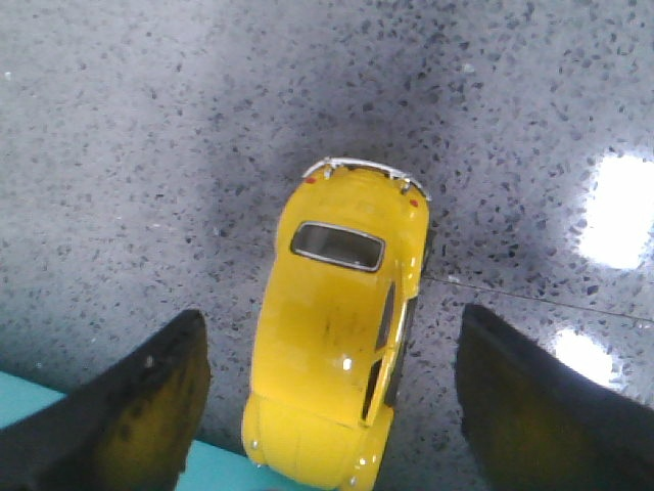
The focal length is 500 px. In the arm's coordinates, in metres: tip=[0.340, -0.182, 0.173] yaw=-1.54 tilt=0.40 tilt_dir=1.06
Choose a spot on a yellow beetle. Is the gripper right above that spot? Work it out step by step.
Yellow beetle: at (351, 248)
Where the gripper would land: (344, 345)
Offset right in the image ≈ -0.001 m
Offset up in the image ≈ 0.024 m
Image right, in the arm's axes = (cos(yaw), sin(yaw)) = (cos(-1.54), sin(-1.54)) = (0.031, -1.000)
Image up, in the arm's axes = (-sin(yaw), cos(yaw)) = (1.000, 0.031)
Move = offset right × image right + offset up × image up = -0.001 × (0.031, -1.000) + 0.024 × (1.000, 0.031) = (0.024, 0.002) m
Target = tip + move = (0.340, -0.182) + (0.024, 0.002) = (0.364, -0.180) m
Distance to move = √(0.024² + 0.002²) = 0.024 m
Lined up (within 0.02 m)? 0.024 ≥ 0.02, so no
